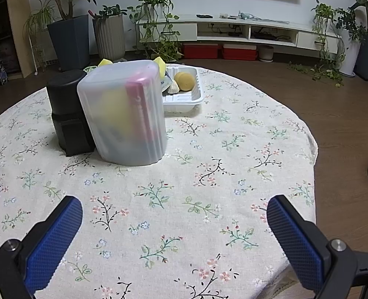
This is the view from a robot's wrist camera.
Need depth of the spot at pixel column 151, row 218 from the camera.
Maybe 248 millimetres.

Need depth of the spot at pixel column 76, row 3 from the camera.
Maybe 1719 millimetres.

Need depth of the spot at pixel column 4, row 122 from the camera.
Maybe 407 millimetres.

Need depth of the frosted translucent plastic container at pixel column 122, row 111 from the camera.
Maybe 266 millimetres.

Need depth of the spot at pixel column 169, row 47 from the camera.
Maybe 1793 millimetres.

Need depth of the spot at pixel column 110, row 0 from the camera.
Maybe 1775 millimetres.

